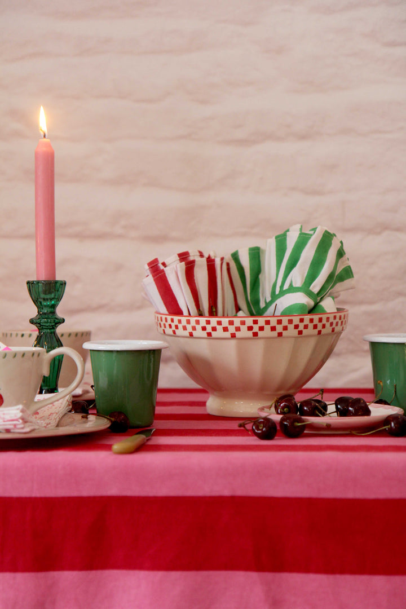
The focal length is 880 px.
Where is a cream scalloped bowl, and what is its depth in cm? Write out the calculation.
Pixel: (250, 354)
Edges: (177, 360), (332, 349)
Size in pixels = sqrt((332 - 177)^2 + (360 - 349)^2) = 155 px
Actual size ≈ 17.6 cm
Depth = focal length * actual size / size in pixels = 880 * 17.6 / 155 = 99.9 cm
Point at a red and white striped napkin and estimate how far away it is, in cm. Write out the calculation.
Pixel: (191, 284)
Edges: (144, 279), (235, 290)
Size in pixels = sqrt((235 - 144)^2 + (290 - 279)^2) = 92 px
Actual size ≈ 11.1 cm
Depth = focal length * actual size / size in pixels = 880 * 11.1 / 92 = 106.2 cm
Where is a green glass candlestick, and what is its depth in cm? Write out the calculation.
Pixel: (47, 325)
Edges: (45, 280), (51, 392)
Size in pixels = sqrt((51 - 45)^2 + (392 - 280)^2) = 112 px
Actual size ≈ 13.2 cm
Depth = focal length * actual size / size in pixels = 880 * 13.2 / 112 = 103.7 cm
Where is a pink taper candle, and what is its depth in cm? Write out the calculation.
Pixel: (45, 206)
Edges: (41, 106), (45, 279)
Size in pixels = sqrt((45 - 41)^2 + (279 - 106)^2) = 173 px
Actual size ≈ 20.4 cm
Depth = focal length * actual size / size in pixels = 880 * 20.4 / 173 = 103.8 cm
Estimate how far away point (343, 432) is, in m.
0.920
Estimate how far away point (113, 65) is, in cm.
132.8
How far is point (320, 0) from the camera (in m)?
1.317
